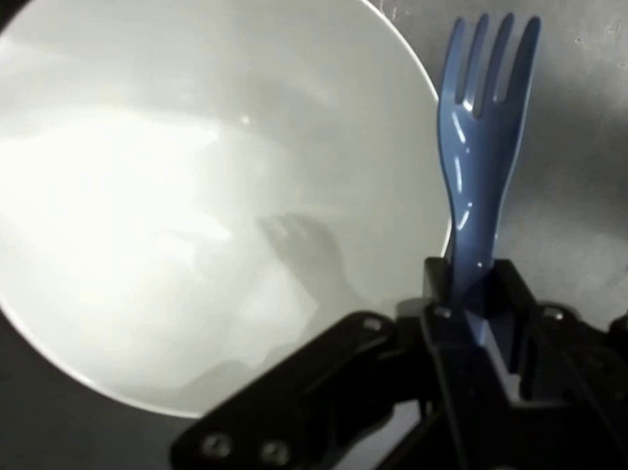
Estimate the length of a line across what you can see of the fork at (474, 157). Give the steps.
Actual size ≈ 2.4 cm
Edges: (439, 151), (514, 164)
Size in pixels = √((514 − 439)² + (164 − 151)²) = 76 px
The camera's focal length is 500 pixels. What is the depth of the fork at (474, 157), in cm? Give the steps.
Depth = focal length × actual size / size in pixels = 500 × 2.4 / 76 = 15.8 cm
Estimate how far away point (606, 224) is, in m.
0.33
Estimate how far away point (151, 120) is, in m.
0.22
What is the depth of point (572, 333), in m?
0.12
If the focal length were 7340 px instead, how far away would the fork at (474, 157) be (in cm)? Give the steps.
Depth = focal length × actual size / size in pixels = 7340 × 2.4 / 76 = 231.8 cm
